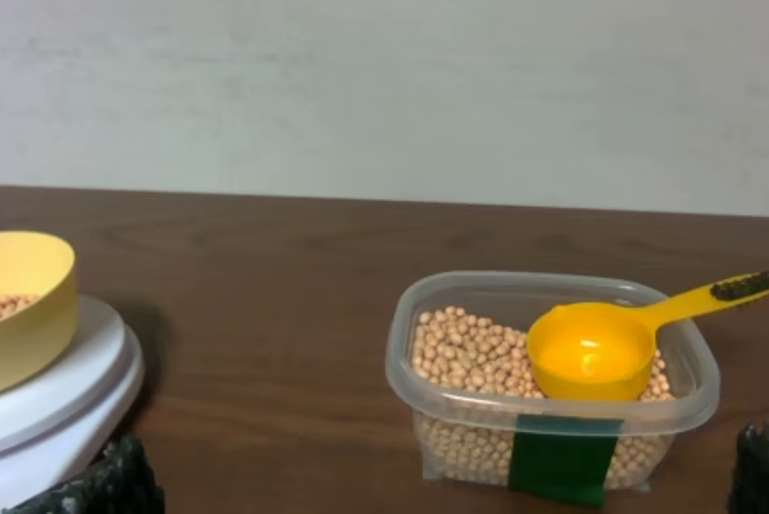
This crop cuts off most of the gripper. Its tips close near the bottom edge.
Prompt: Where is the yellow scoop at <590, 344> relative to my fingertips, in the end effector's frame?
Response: 8.0 cm right, 7.7 cm down, 18.7 cm forward

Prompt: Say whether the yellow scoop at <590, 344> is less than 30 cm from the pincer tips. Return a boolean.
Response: True

